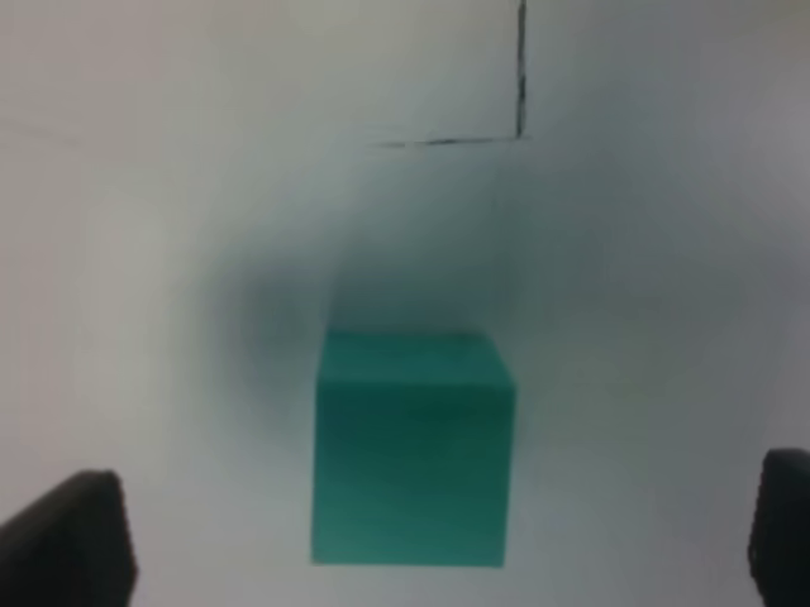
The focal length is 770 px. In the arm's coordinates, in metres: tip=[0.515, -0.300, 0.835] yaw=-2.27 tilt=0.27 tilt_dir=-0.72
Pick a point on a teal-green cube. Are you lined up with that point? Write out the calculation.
Teal-green cube: pixel (414, 414)
Where the gripper would land: (415, 445)
Error right in the picture: about -0.001 m
Error up in the picture: about 0.006 m
Picture right, in the arm's axes = (cos(yaw), sin(yaw)) = (cos(-2.27), sin(-2.27)) = (-0.644, -0.765)
Picture up, in the arm's axes = (-sin(yaw), cos(yaw)) = (0.765, -0.644)
Move = error right * picture right + error up * picture up = -0.001 * (-0.644, -0.765) + 0.006 * (0.765, -0.644) = (0.005, -0.003) m
Target = tip + move = (0.515, -0.300) + (0.005, -0.003) = (0.520, -0.303) m
Distance to move = sqrt(0.005^2 + (-0.003)^2) = 0.006 m
Lined up (within 0.02 m)? 0.006 < 0.02, so yes
